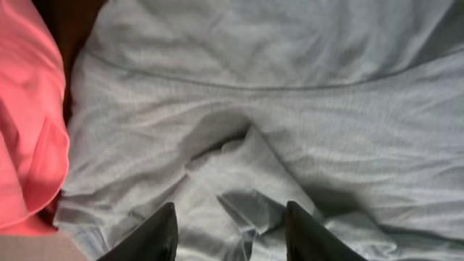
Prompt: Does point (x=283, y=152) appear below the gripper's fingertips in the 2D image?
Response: No.

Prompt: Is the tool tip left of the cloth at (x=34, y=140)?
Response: no

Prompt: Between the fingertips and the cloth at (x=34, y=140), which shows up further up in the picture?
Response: In the picture, the cloth at (x=34, y=140) appears further up.

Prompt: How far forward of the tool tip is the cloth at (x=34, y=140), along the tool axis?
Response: It's 5.9 centimeters.

